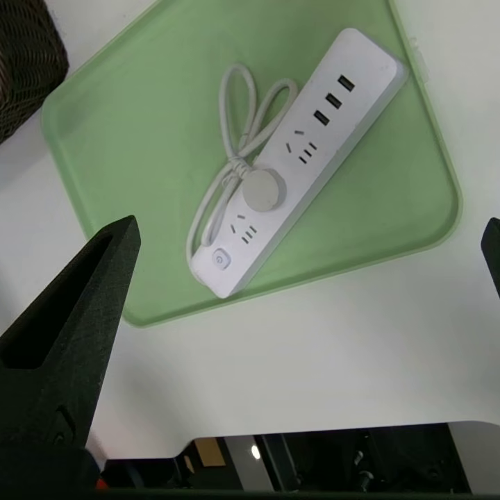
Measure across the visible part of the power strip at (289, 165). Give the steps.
Real size: about 23.5 cm
Edges: (200, 281), (380, 47)
Apparent size = sqrt((380 - 200)^2 + (281 - 47)^2) = 295 px
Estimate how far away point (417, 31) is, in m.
0.303
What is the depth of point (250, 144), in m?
0.344
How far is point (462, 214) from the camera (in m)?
0.315
